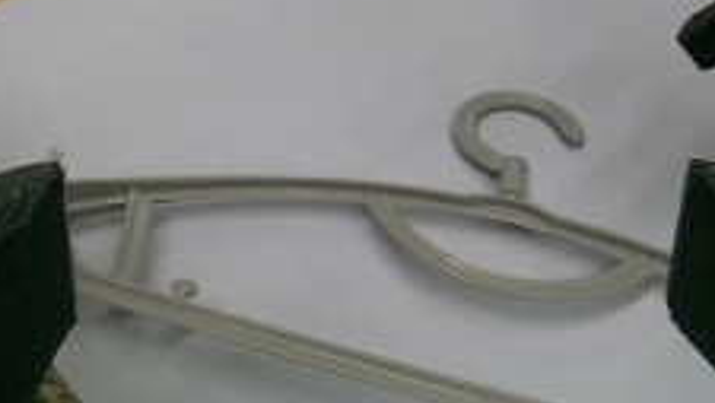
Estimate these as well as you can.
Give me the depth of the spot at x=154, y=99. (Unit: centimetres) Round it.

35

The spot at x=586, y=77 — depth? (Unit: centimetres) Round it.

38

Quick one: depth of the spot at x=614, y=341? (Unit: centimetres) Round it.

28

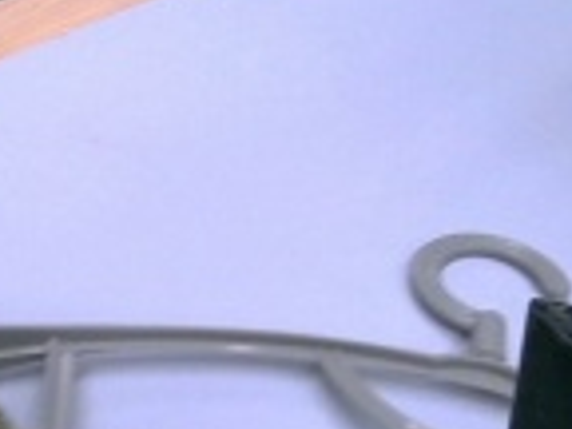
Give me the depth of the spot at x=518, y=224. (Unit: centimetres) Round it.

42

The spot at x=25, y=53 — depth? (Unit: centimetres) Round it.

49

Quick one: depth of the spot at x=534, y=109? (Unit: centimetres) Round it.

50

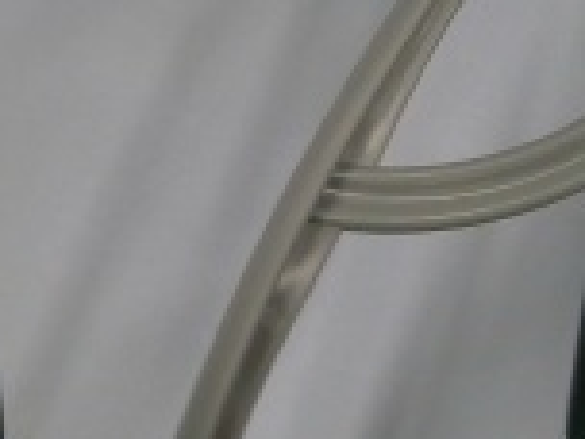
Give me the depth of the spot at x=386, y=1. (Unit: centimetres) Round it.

26

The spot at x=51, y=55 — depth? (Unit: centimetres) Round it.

26

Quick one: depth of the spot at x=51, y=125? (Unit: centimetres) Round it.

25

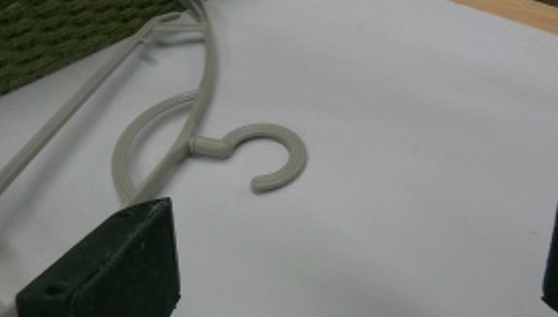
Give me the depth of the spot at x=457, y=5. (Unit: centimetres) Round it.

44

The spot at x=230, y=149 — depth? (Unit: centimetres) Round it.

32

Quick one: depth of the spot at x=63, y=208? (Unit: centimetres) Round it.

30

